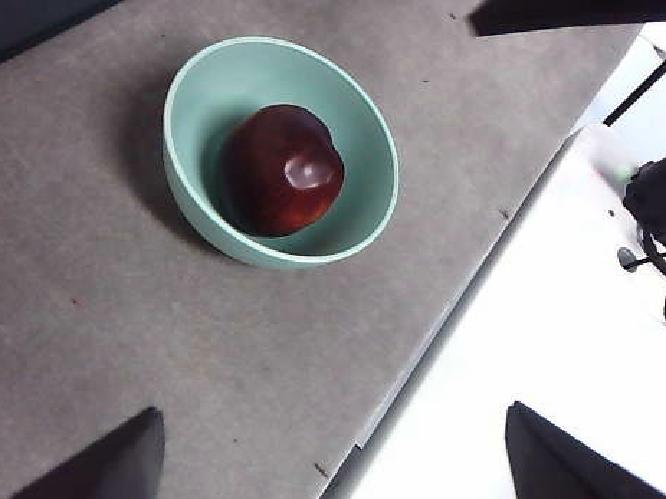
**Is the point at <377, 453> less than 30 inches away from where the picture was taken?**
Yes

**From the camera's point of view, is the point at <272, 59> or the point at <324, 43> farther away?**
I'd go with the point at <324, 43>.

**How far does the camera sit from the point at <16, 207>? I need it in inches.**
Its depth is about 11.8 inches.

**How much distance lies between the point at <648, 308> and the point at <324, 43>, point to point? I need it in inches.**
Roughly 11.6 inches.

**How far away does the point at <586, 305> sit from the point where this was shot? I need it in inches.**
About 17.5 inches.

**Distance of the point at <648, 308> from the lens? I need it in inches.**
It's 18.6 inches away.

